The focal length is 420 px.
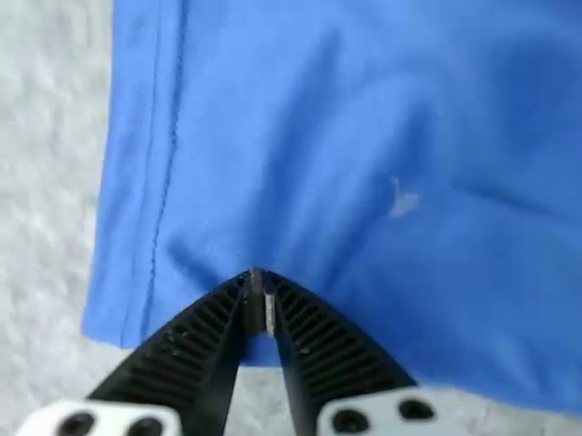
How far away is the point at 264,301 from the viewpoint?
0.117 m

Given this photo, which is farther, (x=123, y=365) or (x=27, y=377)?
(x=27, y=377)

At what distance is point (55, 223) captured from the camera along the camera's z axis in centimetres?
12.8

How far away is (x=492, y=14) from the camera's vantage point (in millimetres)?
115

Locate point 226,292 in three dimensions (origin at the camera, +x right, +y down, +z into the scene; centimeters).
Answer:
(-1.8, 2.1, 11.6)

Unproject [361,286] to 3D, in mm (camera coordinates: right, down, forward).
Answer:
(22, 21, 131)

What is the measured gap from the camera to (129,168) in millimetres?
124

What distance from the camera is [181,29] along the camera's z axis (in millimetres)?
113

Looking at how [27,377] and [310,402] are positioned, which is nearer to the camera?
[310,402]

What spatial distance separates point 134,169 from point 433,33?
9.4cm

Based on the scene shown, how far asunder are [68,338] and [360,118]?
0.391 feet

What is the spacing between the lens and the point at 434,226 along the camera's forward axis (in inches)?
5.00

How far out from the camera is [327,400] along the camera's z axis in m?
0.081

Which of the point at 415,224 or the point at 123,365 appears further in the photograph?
the point at 415,224

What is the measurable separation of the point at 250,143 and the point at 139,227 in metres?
0.044

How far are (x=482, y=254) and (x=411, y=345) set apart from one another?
0.119 feet

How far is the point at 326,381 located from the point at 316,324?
0.060ft

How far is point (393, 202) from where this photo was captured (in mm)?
126

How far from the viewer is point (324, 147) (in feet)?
0.406

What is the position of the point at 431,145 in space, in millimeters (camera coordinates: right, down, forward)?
(41, -21, 124)
